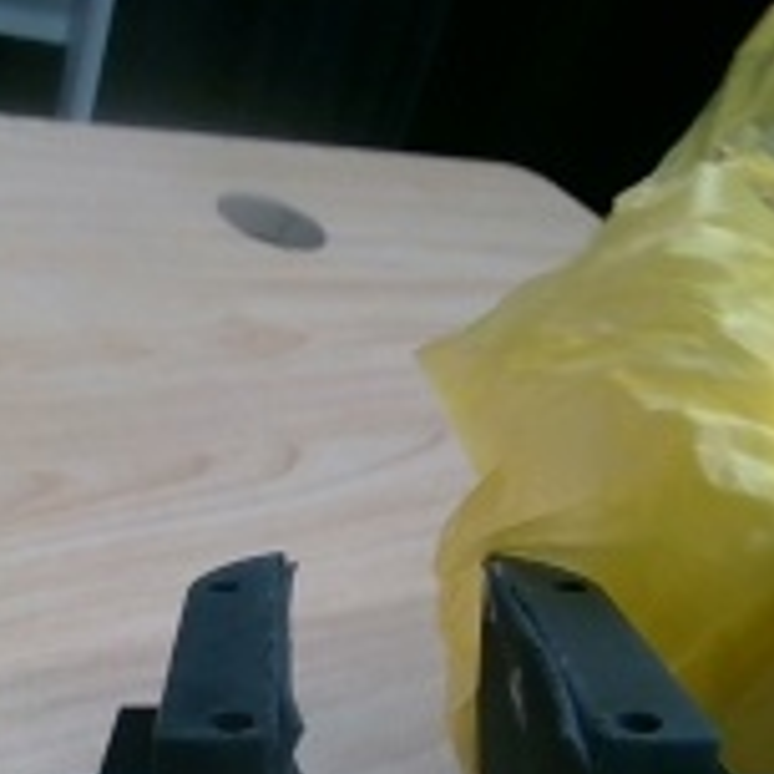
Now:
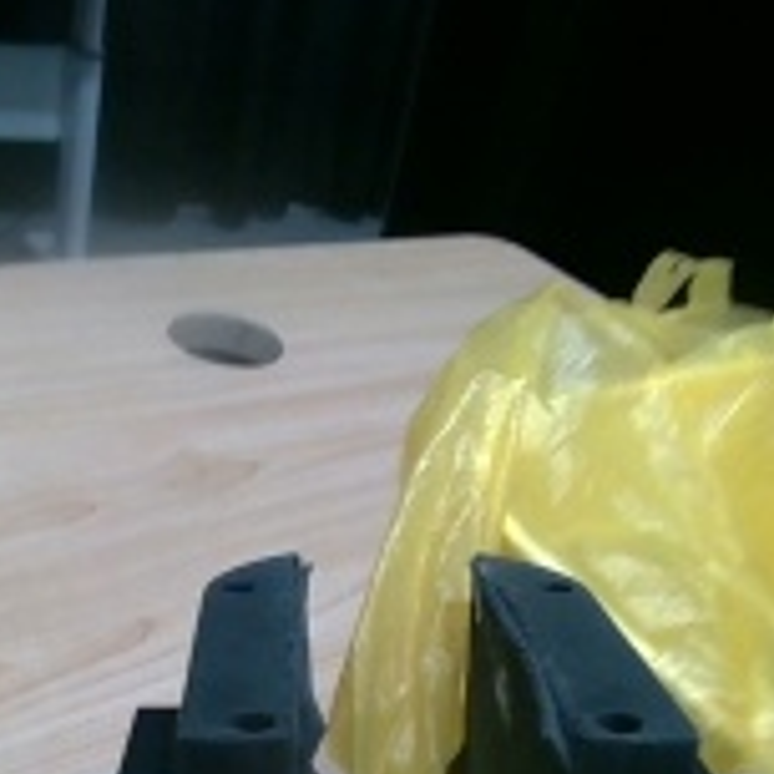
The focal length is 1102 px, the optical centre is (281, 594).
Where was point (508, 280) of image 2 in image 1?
[534, 209]
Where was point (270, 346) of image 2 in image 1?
[313, 234]
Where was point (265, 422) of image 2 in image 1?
[310, 300]
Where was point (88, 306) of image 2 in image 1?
[139, 170]
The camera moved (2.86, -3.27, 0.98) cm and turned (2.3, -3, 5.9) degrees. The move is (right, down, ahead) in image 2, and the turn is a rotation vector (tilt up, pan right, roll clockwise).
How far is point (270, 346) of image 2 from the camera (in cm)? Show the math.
In image 1: (313, 234)
Lens distortion: small
With the camera's turn undone = (313, 234) rotated by (-2.3, 3, -5.9) degrees = (335, 277)
Parallax in y = 277 - 346 = -69 px
Pixels from centre = 277 - 594 = -317 px
Depth = (focal length × move down - pixels from centre × move ahead) / parallax = (1102 × (-3.27) - (-317) × 0.98) / (-69) = (-3603.54 - (-310.66)) / (-69) = -3292.88 / (-69) = 47.7 cm
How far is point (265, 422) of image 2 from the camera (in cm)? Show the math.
In image 1: (310, 300)
Lens distortion: small
With the camera's turn undone = (310, 300) rotated by (-2.3, 3, -5.9) degrees = (339, 342)
Parallax in y = 342 - 422 = -80 px
Pixels from centre = 342 - 594 = -252 px
Depth = (focal length × move down - pixels from centre × move ahead) / parallax = (1102 × (-3.27) - (-252) × 0.98) / (-80) = (-3603.54 - (-246.96)) / (-80) = -3356.58 / (-80) = 42.0 cm
